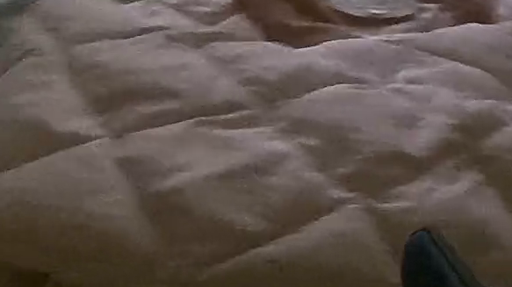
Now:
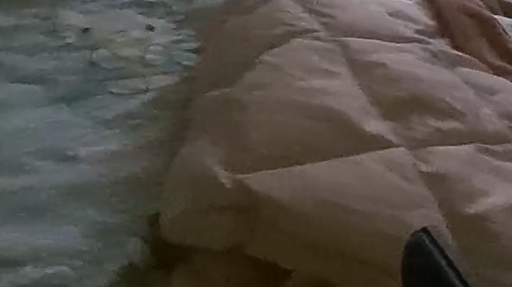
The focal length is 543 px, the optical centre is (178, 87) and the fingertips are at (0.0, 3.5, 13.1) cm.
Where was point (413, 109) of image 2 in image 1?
[127, 99]
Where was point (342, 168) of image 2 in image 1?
[33, 170]
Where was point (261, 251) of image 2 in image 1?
out of view
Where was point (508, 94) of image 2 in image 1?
[265, 58]
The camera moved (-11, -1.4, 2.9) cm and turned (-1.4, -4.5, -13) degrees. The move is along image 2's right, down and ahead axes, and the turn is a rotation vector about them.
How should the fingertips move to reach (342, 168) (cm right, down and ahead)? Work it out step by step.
Match in image 1: (33, 170)
Lens distortion: small
Corrected for the turn = (33, 170) rotated by (1.4, 4.5, 13) degrees = (65, 126)
Shift in x = 65 − 342 = -277 px
Pixels from centre = 65 − 178 = -113 px
Depth = (focal length × move right − pixels from centre × move ahead) ÷ shift = (543 × (-11) − (-113) × 2.9) ÷ (-277) = (-5973 − (-327.7)) ÷ (-277) = -5645.3 ÷ (-277) = 20.4 cm
Right of the camera ≈ 6.4 cm
Down from the camera ≈ 3.2 cm
Offset = (right, down, depth) − fingertips = (6.4, 3.2, 20.4) − (0.0, 3.5, 13.1) = (6.4, -0.3, 7.3) cm
If I closed now, would that point be between the fingertips? no
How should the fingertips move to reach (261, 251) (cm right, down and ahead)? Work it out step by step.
Match in image 1: out of view, so can't triangulate
Estimated depth ≈ 20.7 cm
Right of the camera ≈ 3.3 cm
Down from the camera ≈ 6.5 cm
Offset = (right, down, depth) − fingertips = (3.3, 6.5, 20.7) − (0.0, 3.5, 13.1) = (3.3, 3.0, 7.6) cm
If I closed now, would that point be between the fingertips? no
